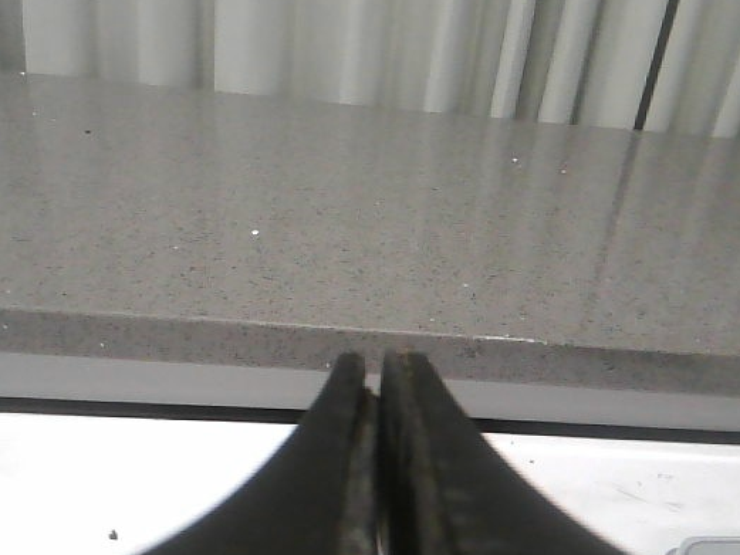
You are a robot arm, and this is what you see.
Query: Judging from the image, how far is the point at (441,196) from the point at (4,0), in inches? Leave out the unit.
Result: 28.8
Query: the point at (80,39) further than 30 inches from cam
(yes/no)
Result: Yes
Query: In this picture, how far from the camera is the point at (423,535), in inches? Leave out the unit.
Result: 2.8
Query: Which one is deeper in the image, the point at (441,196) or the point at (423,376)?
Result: point at (441,196)
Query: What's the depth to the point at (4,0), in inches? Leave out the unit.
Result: 40.1
